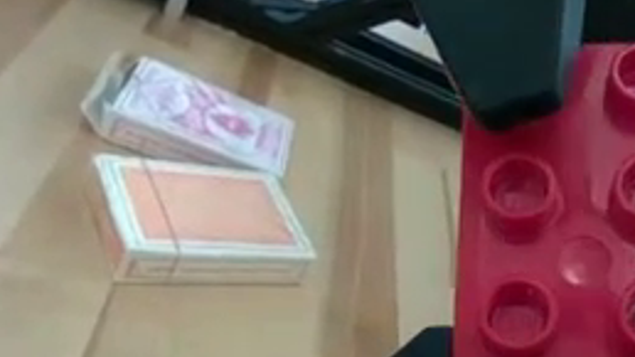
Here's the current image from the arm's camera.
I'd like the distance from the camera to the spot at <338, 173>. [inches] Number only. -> 20.2
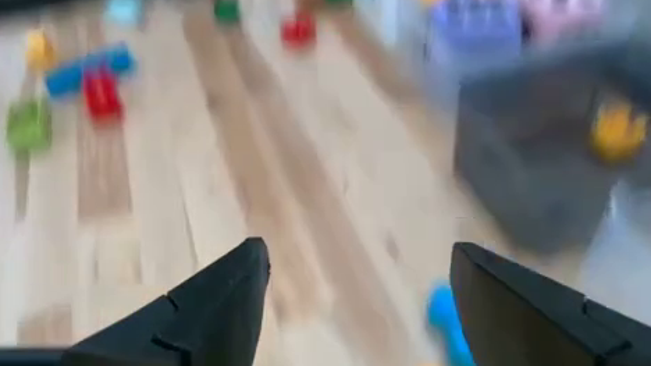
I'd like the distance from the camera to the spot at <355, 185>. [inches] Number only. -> 15.7
